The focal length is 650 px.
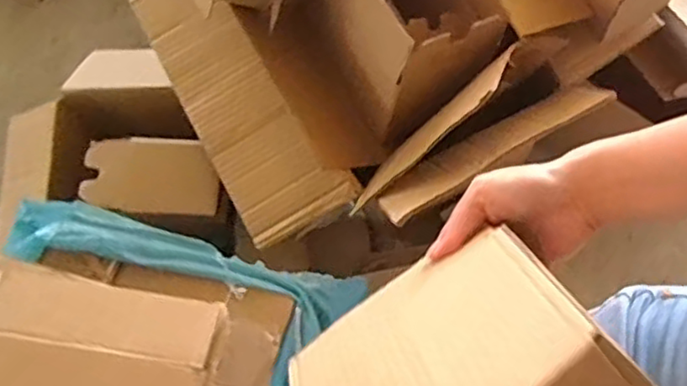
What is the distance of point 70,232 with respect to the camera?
70.4 centimetres

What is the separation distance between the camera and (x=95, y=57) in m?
0.974

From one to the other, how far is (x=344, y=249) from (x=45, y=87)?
63.3cm

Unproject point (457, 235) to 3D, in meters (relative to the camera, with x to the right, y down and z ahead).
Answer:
(0.076, 0.028, 0.430)

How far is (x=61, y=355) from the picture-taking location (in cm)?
52.7

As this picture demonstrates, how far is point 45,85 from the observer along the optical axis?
1.229 meters

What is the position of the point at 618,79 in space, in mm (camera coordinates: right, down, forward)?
(366, -151, 820)

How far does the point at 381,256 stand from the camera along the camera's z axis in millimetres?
979

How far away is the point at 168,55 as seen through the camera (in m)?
0.846

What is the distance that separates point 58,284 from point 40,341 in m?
0.046

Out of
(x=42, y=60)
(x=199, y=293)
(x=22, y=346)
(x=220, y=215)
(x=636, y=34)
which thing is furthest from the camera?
(x=42, y=60)

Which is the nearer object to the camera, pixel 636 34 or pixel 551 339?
pixel 551 339

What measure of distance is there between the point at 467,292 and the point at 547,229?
7.5cm

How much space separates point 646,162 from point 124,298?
0.403 m

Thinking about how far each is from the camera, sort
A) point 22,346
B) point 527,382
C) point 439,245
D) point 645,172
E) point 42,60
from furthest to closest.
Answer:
point 42,60, point 22,346, point 439,245, point 645,172, point 527,382

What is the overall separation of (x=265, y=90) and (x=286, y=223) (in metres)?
0.160

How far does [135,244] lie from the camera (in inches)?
27.44

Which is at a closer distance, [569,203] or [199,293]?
[569,203]

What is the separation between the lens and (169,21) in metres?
0.856

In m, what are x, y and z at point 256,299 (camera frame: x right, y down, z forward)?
(-0.081, 0.103, 0.665)

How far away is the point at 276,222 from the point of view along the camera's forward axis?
0.754 metres

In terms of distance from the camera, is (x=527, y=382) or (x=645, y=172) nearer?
(x=527, y=382)

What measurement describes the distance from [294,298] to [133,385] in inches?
7.57
